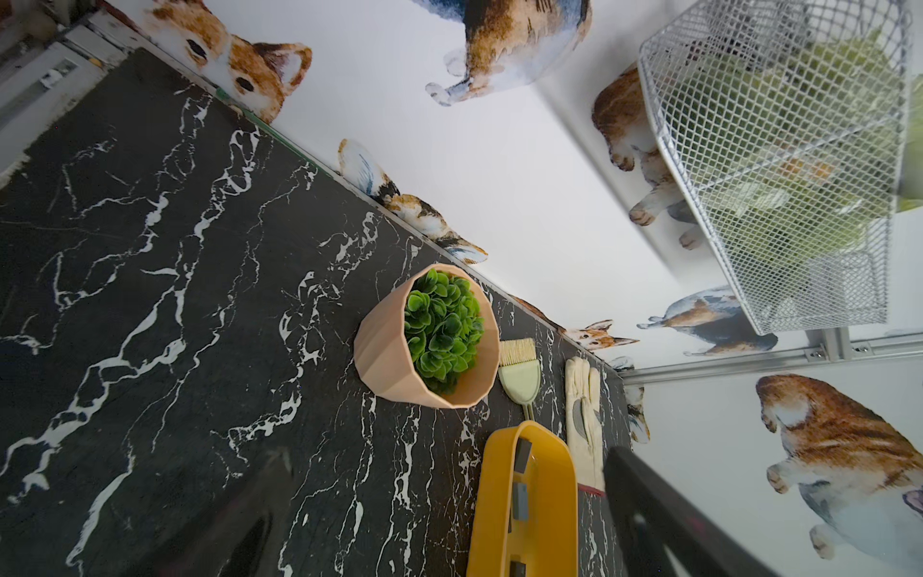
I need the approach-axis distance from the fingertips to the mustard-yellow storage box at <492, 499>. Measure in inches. 7.2 inches
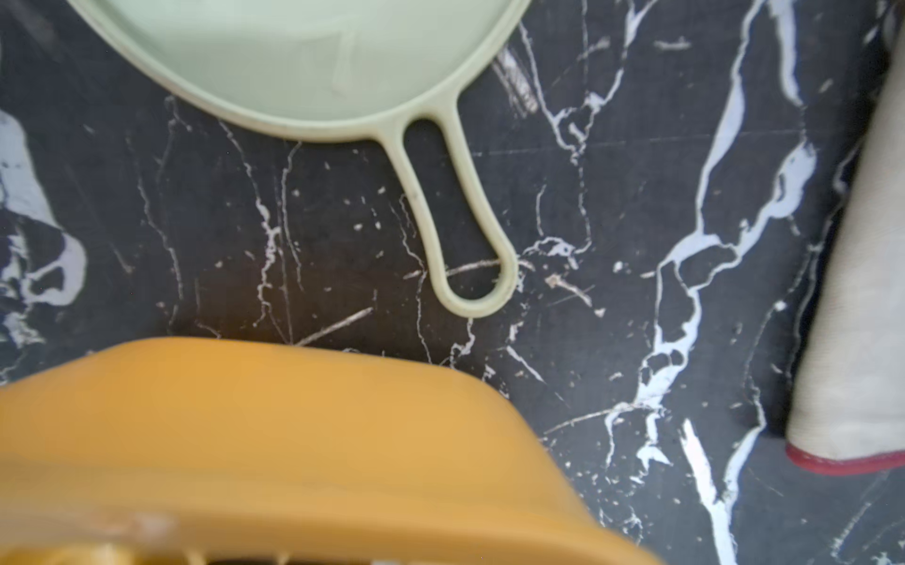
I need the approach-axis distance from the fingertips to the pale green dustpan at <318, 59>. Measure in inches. 1.0 inches
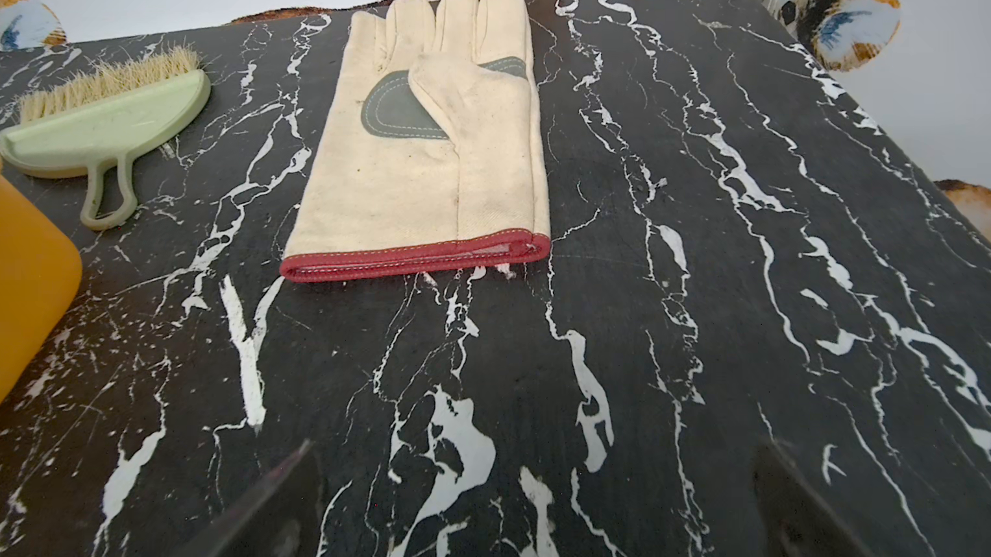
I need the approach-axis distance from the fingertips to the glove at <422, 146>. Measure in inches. 7.3 inches
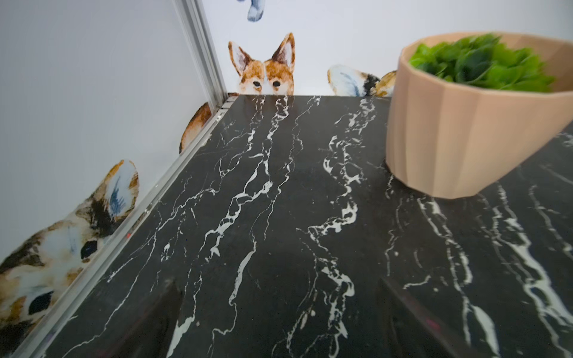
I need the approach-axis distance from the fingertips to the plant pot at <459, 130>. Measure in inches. 3.7 inches
